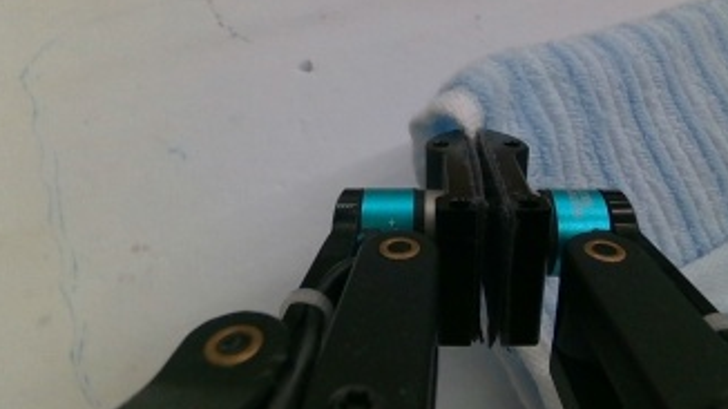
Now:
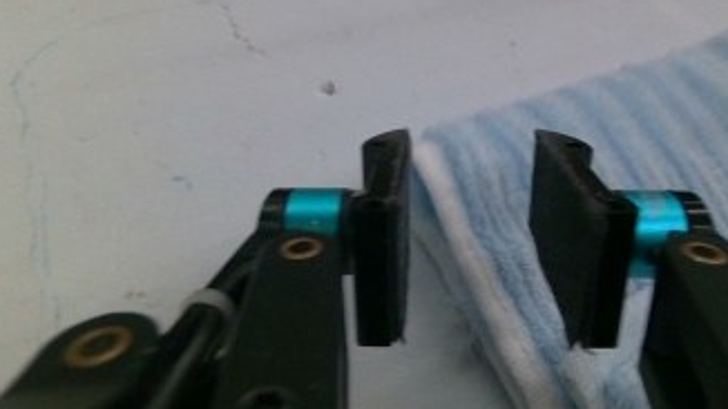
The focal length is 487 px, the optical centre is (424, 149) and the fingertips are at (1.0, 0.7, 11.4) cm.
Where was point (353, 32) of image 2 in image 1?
[329, 15]
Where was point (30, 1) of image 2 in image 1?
[30, 5]
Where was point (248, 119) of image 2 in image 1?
[235, 97]
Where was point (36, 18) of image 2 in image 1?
[37, 21]
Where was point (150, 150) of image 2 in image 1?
[148, 128]
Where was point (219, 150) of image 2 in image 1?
[210, 125]
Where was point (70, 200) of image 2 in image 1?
[79, 173]
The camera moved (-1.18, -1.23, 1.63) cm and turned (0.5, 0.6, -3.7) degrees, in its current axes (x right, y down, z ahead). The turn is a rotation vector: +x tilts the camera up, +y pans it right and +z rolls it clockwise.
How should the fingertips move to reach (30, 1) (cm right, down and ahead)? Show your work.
Match in image 1: (30, 5)
Lens distortion: small
Without the rotation = (30, 5) rotated by (-0.5, -0.6, 3.7) degrees = (33, -17)
Parallax in y = -17 − 1 = -18 px
Pixels from centre = -17 − 149 = -166 px
Depth = (focal length × move down − pixels from centre × move ahead) / parallax = (487 × (-1.23) − (-166) × 1.63) / (-18) = (-599.01 − (-270.58)) / (-18) = -328.43 / (-18) = 18.2 cm
Right of the camera ≈ -14.9 cm
Down from the camera ≈ -5.6 cm
From the fingertips = (right, down, depth) − fingertips = (-14.9, -5.6, 18.2) − (1.0, 0.7, 11.4) = (-15.9, -6.3, 6.8) cm
Between the fingers? no
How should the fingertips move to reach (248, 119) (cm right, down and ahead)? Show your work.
Match in image 1: (235, 97)
Lens distortion: small
Without the rotation = (235, 97) rotated by (-0.5, -0.6, 3.7) degrees = (233, 89)
Parallax in y = 89 − 119 = -30 px
Pixels from centre = 89 − 149 = -60 px
Depth = (focal length × move down − pixels from centre × move ahead) / parallax = (487 × (-1.23) − (-60) × 1.63) / (-30) = (-599.01 − (-97.8)) / (-30) = -501.21 / (-30) = 16.7 cm
Right of the camera = (x − centre x) × depth / focal length = (248 − 424) × 16.7 / 487 = -6.0 cm
Down from the camera = (y − centre y) × depth / focal length = (119 − 149) × 16.7 / 487 = -1.0 cm
From the fingertips = (right, down, depth) − fingertips = (-6.0, -1.0, 16.7) − (1.0, 0.7, 11.4) = (-7.0, -1.7, 5.3) cm
Between the fingers? no
